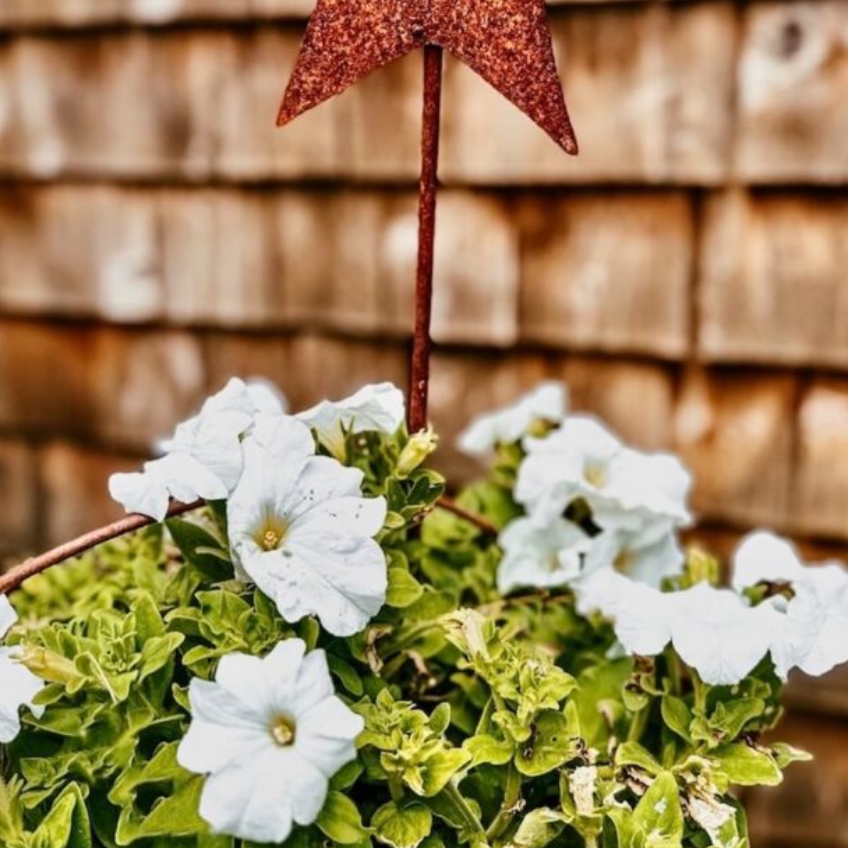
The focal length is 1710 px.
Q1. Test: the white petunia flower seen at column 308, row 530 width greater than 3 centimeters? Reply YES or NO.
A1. YES.

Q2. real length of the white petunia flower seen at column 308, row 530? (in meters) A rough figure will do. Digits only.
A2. 0.08

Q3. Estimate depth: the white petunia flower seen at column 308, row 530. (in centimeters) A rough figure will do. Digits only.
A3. 60

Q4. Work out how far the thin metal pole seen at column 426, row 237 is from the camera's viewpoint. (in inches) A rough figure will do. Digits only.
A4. 27

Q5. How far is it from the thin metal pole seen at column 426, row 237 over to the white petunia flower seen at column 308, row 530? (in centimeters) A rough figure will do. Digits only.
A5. 14

